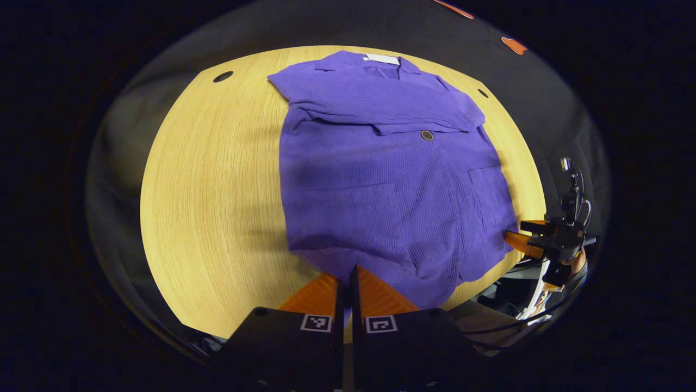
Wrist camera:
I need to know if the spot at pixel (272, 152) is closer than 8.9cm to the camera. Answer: No
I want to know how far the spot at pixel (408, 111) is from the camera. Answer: The camera is 25.2cm from the spot at pixel (408, 111).
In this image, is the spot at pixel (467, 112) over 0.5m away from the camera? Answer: No
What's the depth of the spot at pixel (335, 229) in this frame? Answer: Depth: 19.7cm.
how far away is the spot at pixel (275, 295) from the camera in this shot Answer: Around 17.1cm.
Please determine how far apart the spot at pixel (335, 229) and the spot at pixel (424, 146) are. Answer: The distance is about 19.7cm.
